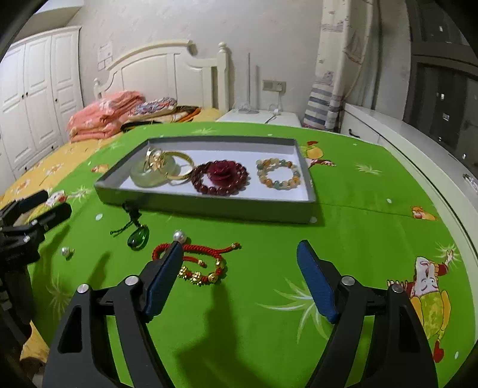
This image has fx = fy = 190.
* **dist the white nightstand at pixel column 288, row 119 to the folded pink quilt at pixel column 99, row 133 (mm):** 1416
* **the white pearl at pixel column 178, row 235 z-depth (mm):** 170
